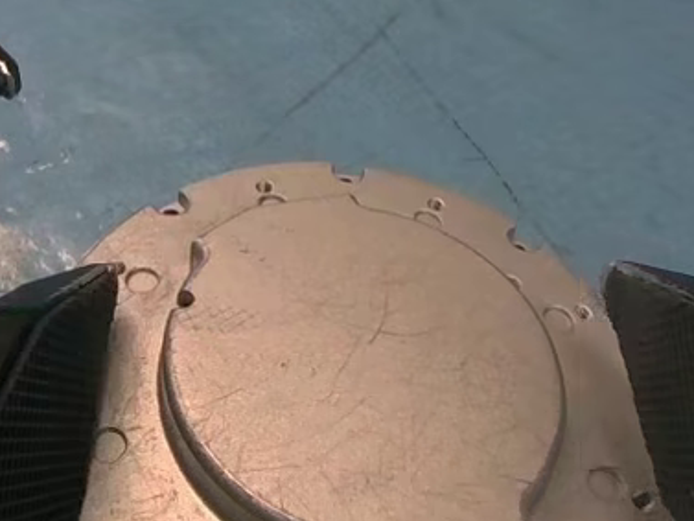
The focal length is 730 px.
- Which object, the spot at pixel x=216, y=442 or the spot at pixel x=266, y=19, has more distance to the camera?
= spot at pixel x=266, y=19
- How far off is the spot at pixel x=194, y=393 from whoever took this picture? I need it in mm. A rough figure will do.
= 90
- Who's closer to the camera, the spot at pixel x=674, y=186 or the spot at pixel x=43, y=367?
= spot at pixel x=43, y=367
- How far does the spot at pixel x=472, y=81 lie from the point of view of this shot? I need it in mm. A rough figure will do.
= 223
- Tell me how far into the scene the spot at pixel x=317, y=481 sits, measured from the camera. I need it in mm. A rough figure will do.
= 85
- In the actual world, the spot at pixel x=317, y=481 is how far from the spot at pixel x=674, y=186? I need it in mm. A rough figure will do.
= 162
